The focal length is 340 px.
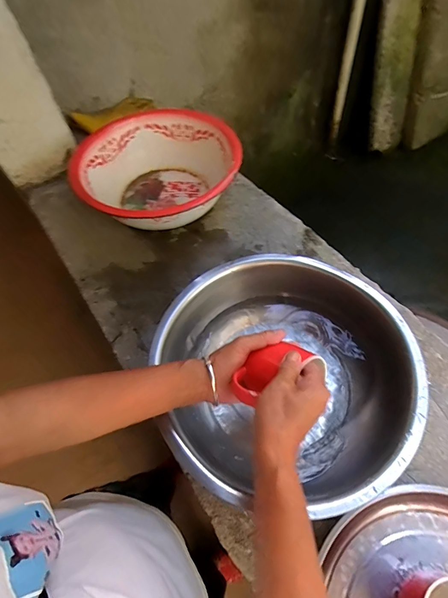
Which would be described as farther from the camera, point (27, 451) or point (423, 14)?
point (423, 14)

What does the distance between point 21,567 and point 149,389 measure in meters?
0.190

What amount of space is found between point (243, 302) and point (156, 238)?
0.271 metres

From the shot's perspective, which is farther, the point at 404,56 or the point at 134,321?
the point at 404,56

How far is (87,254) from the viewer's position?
0.740 metres

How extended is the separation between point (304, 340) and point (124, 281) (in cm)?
38.1

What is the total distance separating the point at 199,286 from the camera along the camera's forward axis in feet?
1.779

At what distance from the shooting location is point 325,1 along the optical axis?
4.500ft

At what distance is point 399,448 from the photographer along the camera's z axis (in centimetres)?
40.4

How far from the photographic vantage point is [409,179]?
201.3 cm

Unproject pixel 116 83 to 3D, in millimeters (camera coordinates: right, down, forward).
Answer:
(-342, -690, 1093)

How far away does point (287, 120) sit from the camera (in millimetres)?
1659

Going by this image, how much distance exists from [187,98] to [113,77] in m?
0.284

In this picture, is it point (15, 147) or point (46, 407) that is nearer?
point (46, 407)

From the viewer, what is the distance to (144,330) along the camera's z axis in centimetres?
63.9

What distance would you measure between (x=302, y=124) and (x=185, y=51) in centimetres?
79.4

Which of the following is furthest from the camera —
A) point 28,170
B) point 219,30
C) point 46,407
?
point 219,30

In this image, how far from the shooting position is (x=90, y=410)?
0.355 meters

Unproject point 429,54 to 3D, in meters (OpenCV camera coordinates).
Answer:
(1.045, -1.242, 1.735)

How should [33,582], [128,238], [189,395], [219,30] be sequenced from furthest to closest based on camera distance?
1. [219,30]
2. [128,238]
3. [189,395]
4. [33,582]

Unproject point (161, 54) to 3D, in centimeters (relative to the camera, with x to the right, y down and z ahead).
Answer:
(-20.3, -79.7, 111.5)

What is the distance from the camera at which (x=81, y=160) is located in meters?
0.752

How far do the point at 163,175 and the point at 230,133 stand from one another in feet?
0.775
